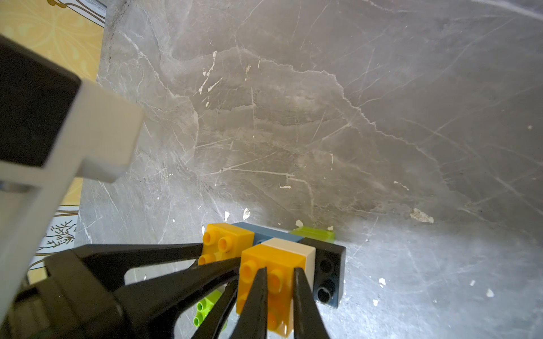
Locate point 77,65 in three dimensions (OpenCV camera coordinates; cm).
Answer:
(-44.8, -21.8, 42.1)

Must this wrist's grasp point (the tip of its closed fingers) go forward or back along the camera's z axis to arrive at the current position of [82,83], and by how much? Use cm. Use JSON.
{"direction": "back", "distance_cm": 3.2}

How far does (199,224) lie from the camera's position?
0.224 metres

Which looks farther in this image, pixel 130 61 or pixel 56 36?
pixel 56 36

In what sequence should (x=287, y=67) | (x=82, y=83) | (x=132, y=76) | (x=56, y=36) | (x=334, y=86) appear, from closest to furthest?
1. (x=82, y=83)
2. (x=334, y=86)
3. (x=287, y=67)
4. (x=132, y=76)
5. (x=56, y=36)

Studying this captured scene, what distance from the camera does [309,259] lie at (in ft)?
0.327

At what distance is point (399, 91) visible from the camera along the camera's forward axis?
0.147 meters

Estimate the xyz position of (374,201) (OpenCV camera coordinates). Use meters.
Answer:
(0.075, 0.023, 0.149)

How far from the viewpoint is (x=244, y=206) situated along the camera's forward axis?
19.9 centimetres

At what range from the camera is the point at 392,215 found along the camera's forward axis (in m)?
0.143

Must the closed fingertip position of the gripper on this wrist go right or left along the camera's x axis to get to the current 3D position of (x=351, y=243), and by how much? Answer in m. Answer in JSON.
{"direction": "right", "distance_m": 0.058}

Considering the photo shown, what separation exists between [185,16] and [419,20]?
0.278 meters

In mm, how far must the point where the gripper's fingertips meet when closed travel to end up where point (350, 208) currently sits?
87

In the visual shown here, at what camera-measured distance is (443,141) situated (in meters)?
0.134

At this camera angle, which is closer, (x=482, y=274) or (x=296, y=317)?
(x=296, y=317)

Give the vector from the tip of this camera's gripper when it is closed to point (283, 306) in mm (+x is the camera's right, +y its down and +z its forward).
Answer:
(1, 5, -13)

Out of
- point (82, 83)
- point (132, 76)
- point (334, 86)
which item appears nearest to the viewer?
point (82, 83)

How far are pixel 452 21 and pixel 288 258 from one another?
0.627 feet

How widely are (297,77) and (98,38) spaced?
1.601 ft

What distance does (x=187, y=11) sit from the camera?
261mm

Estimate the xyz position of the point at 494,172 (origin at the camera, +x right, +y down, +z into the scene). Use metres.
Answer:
(0.139, 0.001, 0.122)

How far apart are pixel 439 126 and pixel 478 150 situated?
0.086 ft

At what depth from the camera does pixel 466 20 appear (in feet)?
0.439

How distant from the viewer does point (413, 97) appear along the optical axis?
143 millimetres

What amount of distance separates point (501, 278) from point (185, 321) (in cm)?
28.7

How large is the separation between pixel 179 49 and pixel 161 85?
54 mm

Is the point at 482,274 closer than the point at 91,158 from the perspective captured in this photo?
No
